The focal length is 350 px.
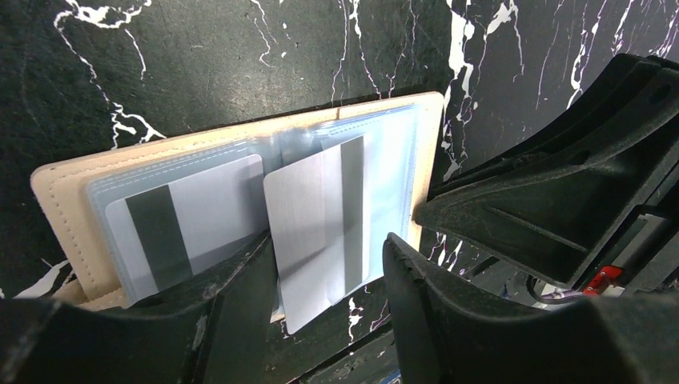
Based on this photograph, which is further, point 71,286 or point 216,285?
point 71,286

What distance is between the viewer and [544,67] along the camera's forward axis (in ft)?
0.720

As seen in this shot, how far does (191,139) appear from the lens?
0.114m

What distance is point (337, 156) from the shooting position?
5.56 inches

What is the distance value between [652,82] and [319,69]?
0.128 m

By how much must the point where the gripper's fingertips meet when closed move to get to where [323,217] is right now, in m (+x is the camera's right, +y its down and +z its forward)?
(-0.002, -0.008, 0.000)

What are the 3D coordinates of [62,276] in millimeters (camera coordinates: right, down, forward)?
(-88, 27, 112)

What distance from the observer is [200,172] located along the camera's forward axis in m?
0.117

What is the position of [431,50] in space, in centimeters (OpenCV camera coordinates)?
(4.6, -6.7, 16.0)

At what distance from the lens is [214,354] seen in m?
0.074

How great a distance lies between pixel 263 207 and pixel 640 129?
144 millimetres

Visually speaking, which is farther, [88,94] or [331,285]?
[331,285]

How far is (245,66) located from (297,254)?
0.077m

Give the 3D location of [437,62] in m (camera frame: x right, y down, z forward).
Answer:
(0.050, -0.064, 0.165)

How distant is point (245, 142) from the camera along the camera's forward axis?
12.3 centimetres

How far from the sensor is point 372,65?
0.145 m

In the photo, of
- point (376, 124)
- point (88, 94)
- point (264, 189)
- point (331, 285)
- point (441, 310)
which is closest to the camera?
point (441, 310)

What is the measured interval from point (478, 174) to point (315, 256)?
3.83 inches

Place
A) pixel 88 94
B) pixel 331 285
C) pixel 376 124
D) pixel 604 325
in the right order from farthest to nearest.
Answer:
pixel 331 285 → pixel 376 124 → pixel 88 94 → pixel 604 325

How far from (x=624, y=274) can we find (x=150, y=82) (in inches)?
8.16

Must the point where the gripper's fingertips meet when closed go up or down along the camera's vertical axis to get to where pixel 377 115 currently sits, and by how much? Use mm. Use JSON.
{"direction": "up", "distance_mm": 52}

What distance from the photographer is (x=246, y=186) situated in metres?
0.128

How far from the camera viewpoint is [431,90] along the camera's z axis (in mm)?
171

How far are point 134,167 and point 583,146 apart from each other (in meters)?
0.172

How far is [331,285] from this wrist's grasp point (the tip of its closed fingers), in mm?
35

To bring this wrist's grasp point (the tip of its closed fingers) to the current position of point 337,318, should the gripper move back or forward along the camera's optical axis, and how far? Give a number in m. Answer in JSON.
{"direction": "forward", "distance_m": 0.060}

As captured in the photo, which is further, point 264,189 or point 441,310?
point 264,189
